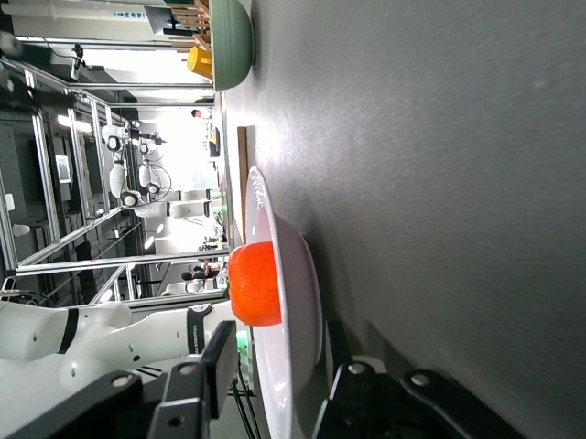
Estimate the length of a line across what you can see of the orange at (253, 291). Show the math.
Real size ≈ 5.4 cm
Endpoints: (248, 244), (258, 326)
Size in the image = √((258 − 248)² + (326 − 244)²) = 83 px
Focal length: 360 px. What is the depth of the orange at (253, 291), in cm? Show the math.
Depth = focal length × real size ÷ size in the image = 360 × 5.4 ÷ 83 = 23.4 cm
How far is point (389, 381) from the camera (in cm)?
11.6
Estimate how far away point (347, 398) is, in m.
0.096
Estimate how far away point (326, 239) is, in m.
0.223
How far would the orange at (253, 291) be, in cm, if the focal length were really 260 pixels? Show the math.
Depth = focal length × real size ÷ size in the image = 260 × 5.4 ÷ 83 = 16.9 cm
